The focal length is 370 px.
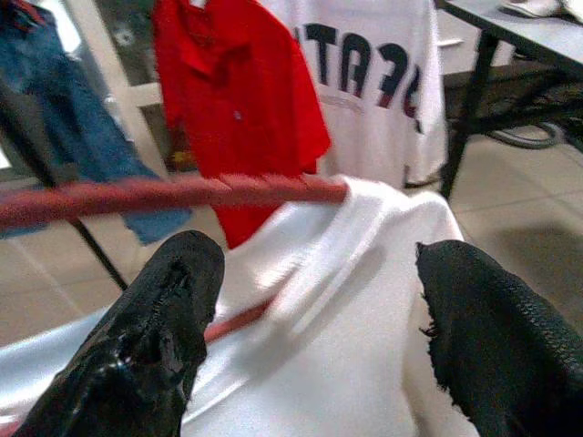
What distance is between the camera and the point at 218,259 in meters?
0.097

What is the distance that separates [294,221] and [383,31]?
51.1 cm

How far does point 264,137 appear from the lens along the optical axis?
24.81 inches

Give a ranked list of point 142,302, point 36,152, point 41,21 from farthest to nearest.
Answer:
point 36,152 > point 41,21 > point 142,302

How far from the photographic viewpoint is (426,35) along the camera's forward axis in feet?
1.700

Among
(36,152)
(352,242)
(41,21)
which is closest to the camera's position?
(352,242)

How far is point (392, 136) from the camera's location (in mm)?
645

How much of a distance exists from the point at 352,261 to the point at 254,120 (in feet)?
1.730

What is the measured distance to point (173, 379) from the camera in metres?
0.066

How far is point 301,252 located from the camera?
14.2 cm

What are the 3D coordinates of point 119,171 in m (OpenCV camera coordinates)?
(-0.263, -0.065, 0.556)

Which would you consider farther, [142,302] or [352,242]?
[352,242]

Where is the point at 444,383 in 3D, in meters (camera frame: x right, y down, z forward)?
(0.035, 0.040, 0.085)

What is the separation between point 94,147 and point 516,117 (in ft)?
2.644

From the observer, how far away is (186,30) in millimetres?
590

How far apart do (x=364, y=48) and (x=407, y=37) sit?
0.072 m

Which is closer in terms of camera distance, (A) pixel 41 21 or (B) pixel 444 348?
(B) pixel 444 348

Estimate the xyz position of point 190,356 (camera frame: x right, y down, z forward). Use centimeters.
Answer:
(-2.0, 2.8, 7.3)

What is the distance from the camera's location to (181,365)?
0.069m

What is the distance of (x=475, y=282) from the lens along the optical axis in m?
0.076

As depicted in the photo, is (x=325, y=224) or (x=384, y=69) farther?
(x=384, y=69)

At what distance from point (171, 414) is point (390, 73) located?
604 mm

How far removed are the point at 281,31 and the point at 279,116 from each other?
0.130 m
